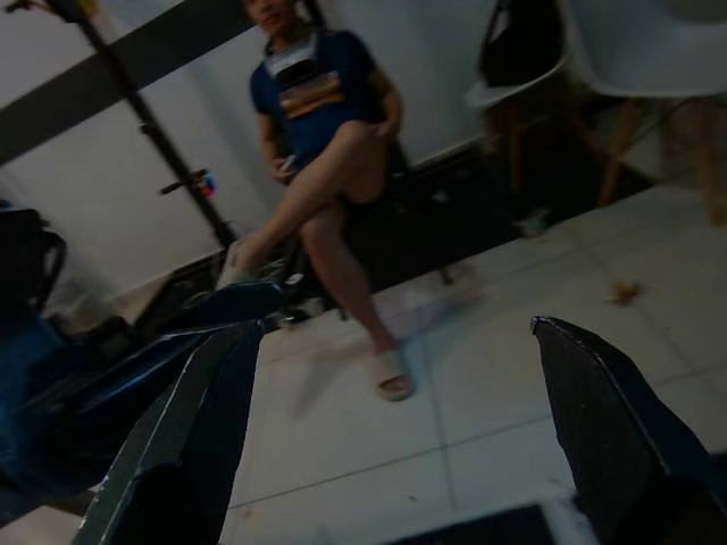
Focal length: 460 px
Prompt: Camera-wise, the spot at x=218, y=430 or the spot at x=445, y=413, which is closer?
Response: The spot at x=218, y=430.

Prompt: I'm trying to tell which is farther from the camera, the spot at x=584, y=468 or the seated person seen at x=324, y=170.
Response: The seated person seen at x=324, y=170.

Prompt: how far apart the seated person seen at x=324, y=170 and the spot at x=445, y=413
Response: 666 mm.

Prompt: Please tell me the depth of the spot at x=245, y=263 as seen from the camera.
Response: 1218 mm.

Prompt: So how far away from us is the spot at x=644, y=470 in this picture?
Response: 67 mm.

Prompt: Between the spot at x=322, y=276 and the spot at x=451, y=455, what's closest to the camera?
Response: The spot at x=451, y=455.

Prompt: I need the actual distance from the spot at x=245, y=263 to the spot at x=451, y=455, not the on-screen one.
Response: 691 mm.

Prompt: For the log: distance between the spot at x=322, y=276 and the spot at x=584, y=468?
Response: 1181 mm.

